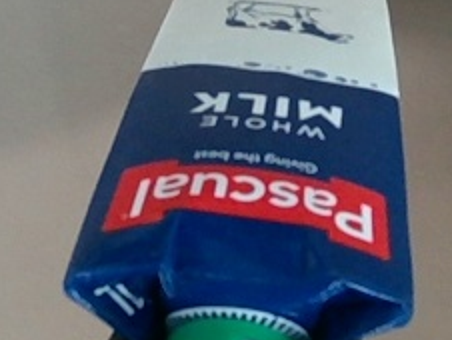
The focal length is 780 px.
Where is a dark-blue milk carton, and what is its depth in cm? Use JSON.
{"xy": [243, 247], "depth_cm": 14.1}
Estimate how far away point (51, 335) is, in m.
0.55
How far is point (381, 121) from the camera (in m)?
0.18
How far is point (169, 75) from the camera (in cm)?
19.0
